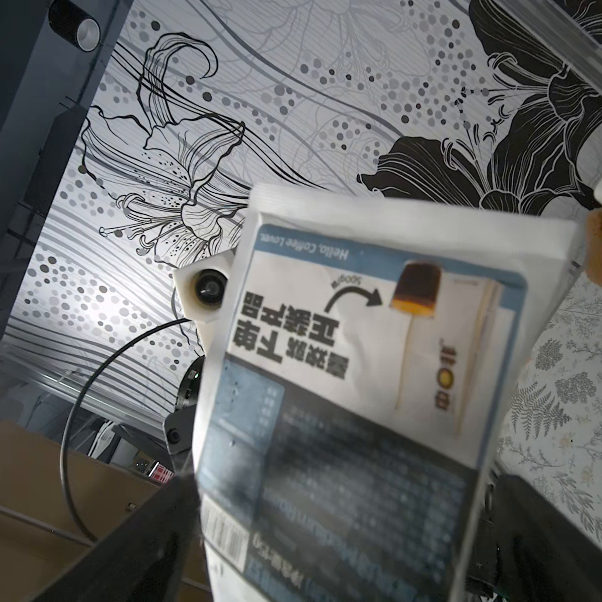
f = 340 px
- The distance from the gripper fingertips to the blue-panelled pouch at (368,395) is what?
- 3.1 centimetres.
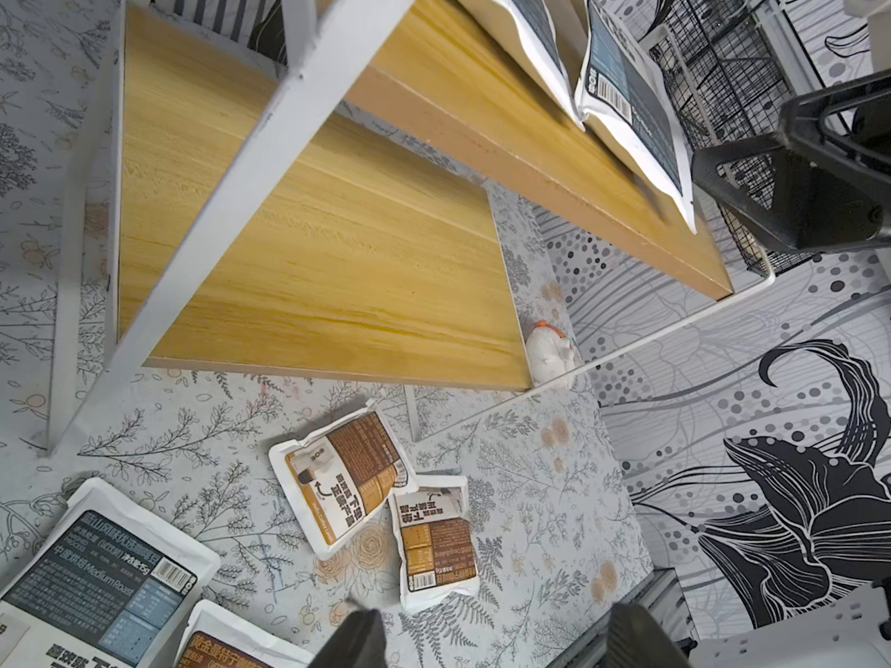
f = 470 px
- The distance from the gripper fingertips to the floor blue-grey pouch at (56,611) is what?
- 31.7 centimetres.
